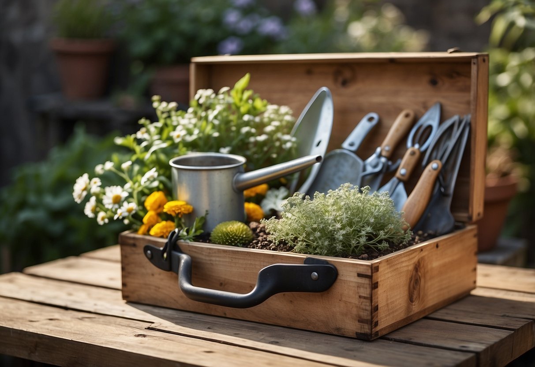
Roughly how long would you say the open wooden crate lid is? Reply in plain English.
The true length of the open wooden crate lid, not its pixel size, is 1.6 ft.

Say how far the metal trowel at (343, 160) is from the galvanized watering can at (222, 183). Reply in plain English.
The metal trowel at (343, 160) and the galvanized watering can at (222, 183) sit about 0.8 ft from each other.

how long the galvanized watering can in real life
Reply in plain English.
End to end, the galvanized watering can spans about 0.7 ft.

